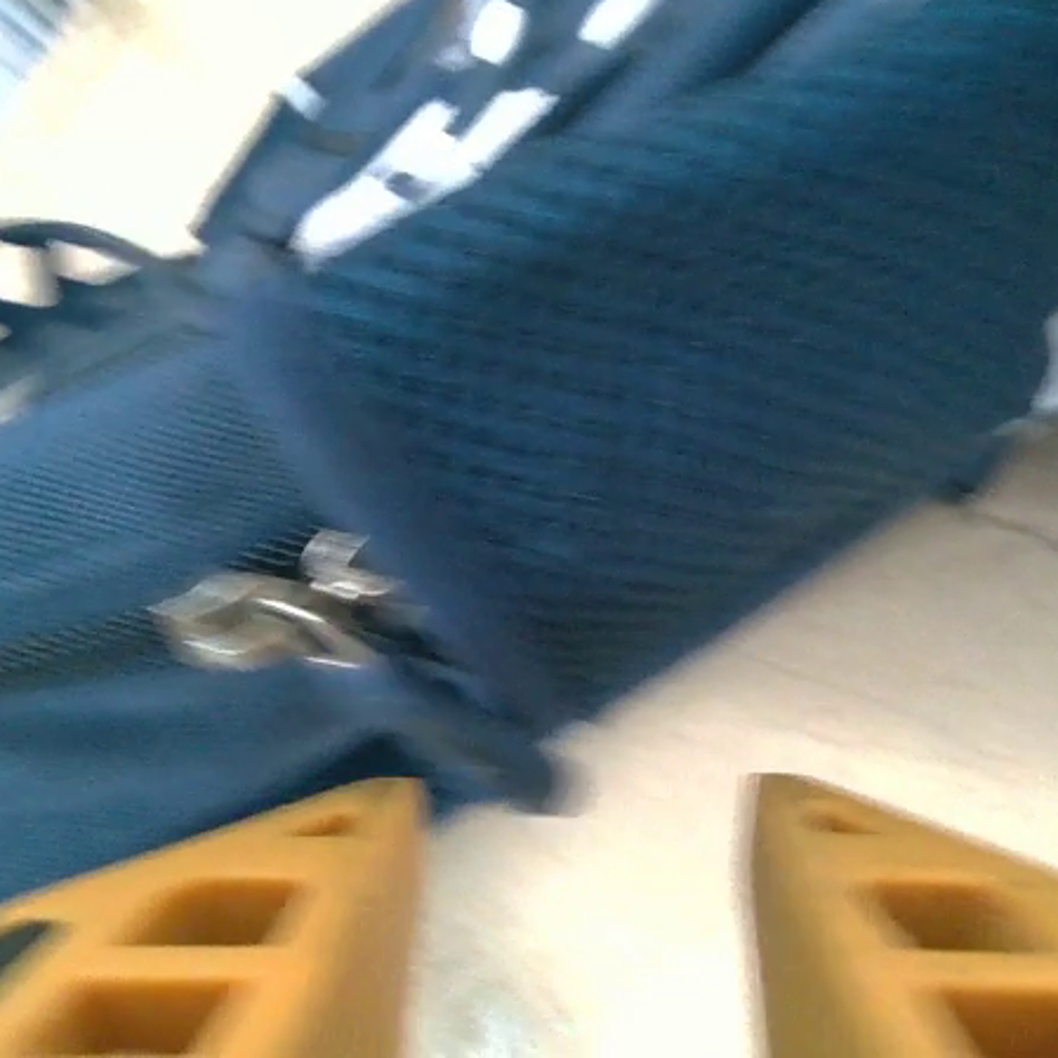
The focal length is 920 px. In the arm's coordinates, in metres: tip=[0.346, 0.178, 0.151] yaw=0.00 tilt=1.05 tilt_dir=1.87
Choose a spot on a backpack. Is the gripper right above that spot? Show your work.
Backpack: at (253, 592)
Spot straight below the gripper: (882, 930)
Gap right in the image ~ -0.034 m
Gap up in the image ~ 0.026 m
Image right, in the arm's axes = (cos(yaw), sin(yaw)) = (cos(0.00), sin(0.00)) = (1.000, 0.000)
Image up, in the arm's axes = (-sin(yaw), cos(yaw)) = (0.000, 1.000)
Move = gap right * image right + gap up * image up = -0.034 * (1.000, 0.000) + 0.026 * (0.000, 1.000) = (-0.034, 0.026) m
New position = tip + move = (0.346, 0.178) + (-0.034, 0.026) = (0.312, 0.204) m
Length of the move = sqrt((-0.034)**2 + 0.026**2) = 0.043 m
Lined up (within 0.02 m)? 0.043 >= 0.02, so no
